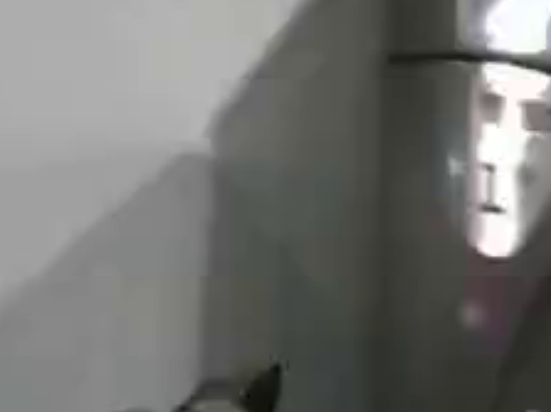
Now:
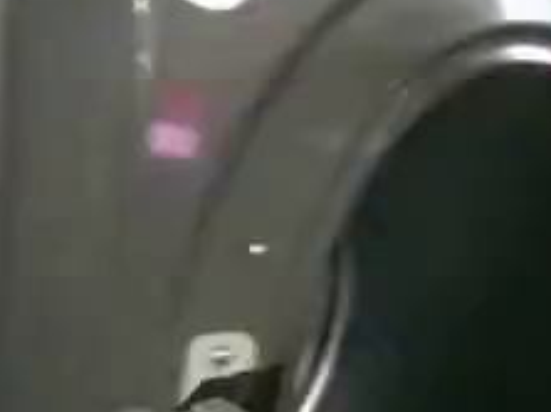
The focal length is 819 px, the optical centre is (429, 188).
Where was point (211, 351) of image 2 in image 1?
out of view
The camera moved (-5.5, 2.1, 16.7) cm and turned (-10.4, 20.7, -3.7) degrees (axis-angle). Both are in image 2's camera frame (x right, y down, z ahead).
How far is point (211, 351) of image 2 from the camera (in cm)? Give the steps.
Match in image 1: out of view, so can't triangulate
Estimated depth ≈ 34.6 cm
